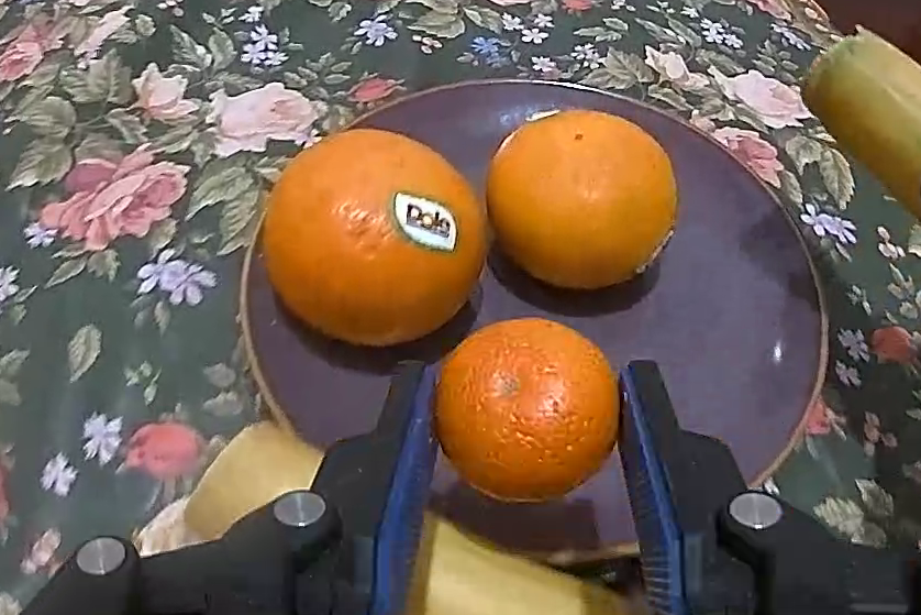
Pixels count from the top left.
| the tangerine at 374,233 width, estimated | 6.4cm. |
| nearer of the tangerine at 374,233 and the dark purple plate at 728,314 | The tangerine. |
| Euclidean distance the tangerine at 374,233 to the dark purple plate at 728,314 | 12.7cm. |
